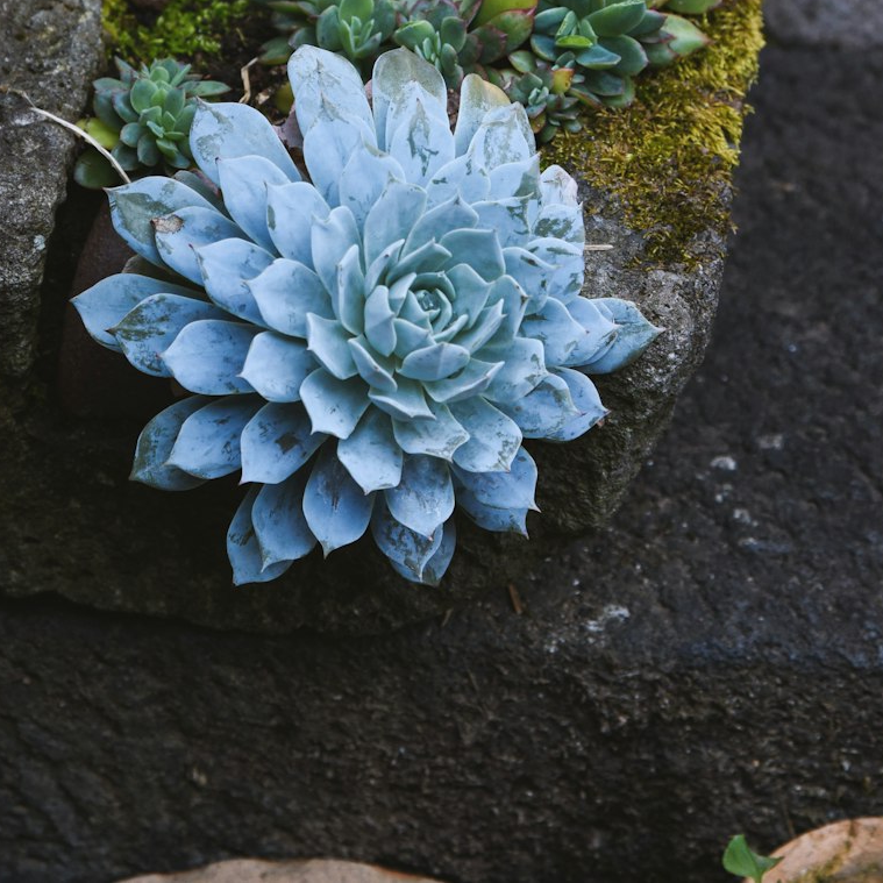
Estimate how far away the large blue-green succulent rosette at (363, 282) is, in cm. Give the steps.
Edges: (200, 104), (451, 559)
Real size: about 15.8 cm
Size in the image = sqrt((451 - 200)^2 + (559 - 104)^2) = 520 px
Focal length: about 4200 px
Depth = focal length * real size / size in the image = 4200 * 15.8 / 520 = 127.6 cm
